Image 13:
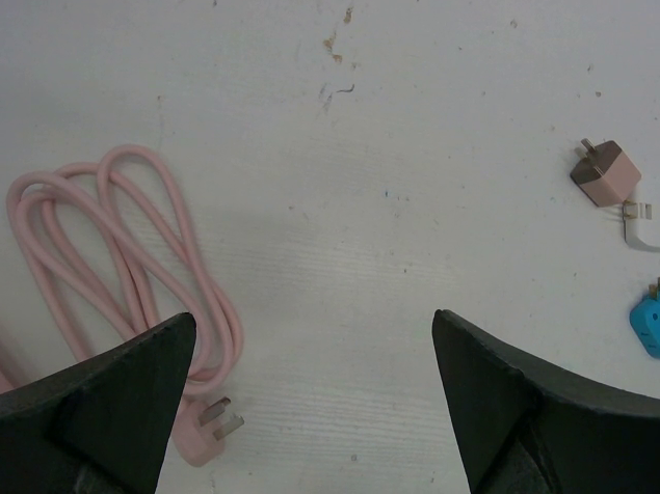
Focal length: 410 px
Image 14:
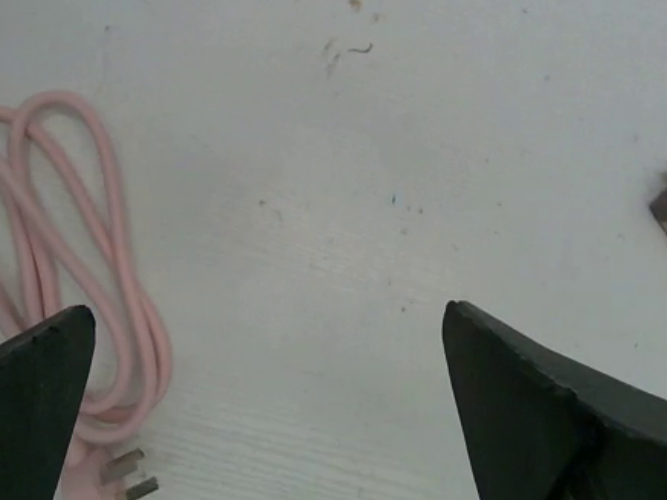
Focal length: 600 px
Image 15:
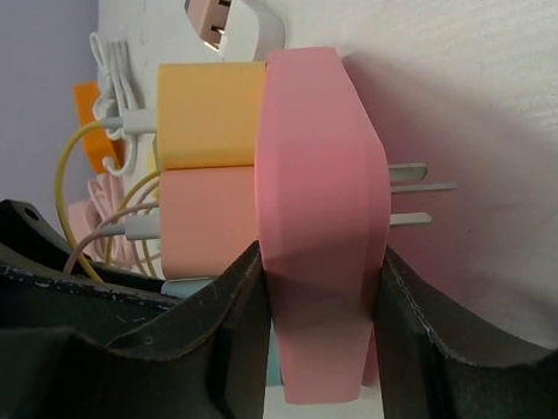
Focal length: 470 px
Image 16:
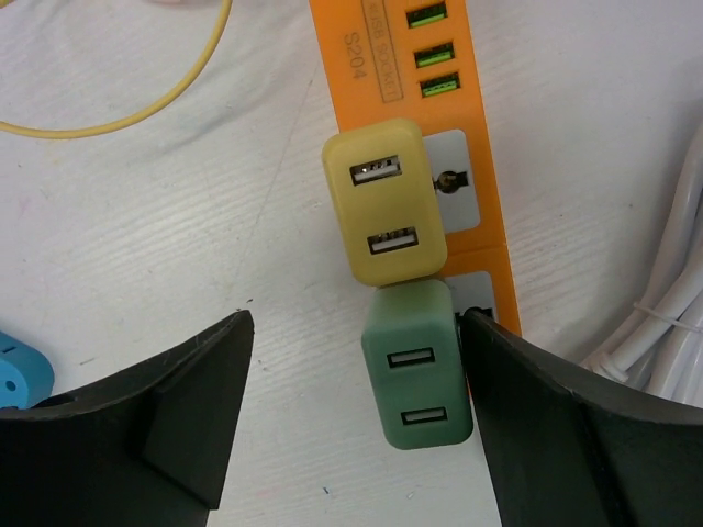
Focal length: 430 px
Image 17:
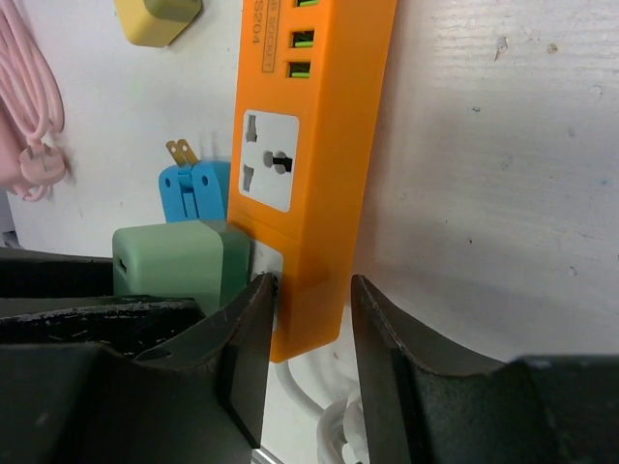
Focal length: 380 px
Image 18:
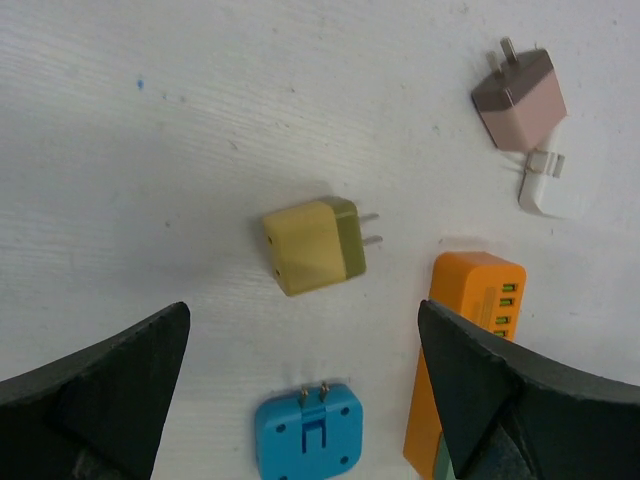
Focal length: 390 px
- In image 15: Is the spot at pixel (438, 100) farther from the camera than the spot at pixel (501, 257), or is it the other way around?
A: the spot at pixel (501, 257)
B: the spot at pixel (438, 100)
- B
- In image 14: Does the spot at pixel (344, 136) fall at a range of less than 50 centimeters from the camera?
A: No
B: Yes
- B
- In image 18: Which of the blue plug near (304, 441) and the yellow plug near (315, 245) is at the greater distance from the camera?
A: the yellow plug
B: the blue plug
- B
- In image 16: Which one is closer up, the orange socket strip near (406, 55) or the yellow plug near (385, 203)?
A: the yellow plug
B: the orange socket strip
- A
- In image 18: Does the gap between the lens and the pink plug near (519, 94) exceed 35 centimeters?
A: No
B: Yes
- A
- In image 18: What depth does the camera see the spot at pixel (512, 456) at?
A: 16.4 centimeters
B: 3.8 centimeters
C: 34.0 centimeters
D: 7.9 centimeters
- D
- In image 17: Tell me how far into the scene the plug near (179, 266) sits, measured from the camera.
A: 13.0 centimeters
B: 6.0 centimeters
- A
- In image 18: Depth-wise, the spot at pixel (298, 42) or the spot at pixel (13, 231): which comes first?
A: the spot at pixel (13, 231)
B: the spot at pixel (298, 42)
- A
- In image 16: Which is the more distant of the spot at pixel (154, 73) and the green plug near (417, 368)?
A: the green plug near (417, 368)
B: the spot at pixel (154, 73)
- B
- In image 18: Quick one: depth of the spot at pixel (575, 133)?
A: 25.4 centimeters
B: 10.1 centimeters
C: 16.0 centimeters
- A
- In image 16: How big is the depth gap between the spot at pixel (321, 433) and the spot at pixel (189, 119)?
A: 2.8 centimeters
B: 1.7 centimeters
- A
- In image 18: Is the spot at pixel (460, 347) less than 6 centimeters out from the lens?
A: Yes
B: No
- B
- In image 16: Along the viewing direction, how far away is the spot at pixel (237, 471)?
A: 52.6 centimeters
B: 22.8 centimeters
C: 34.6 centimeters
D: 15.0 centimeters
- B
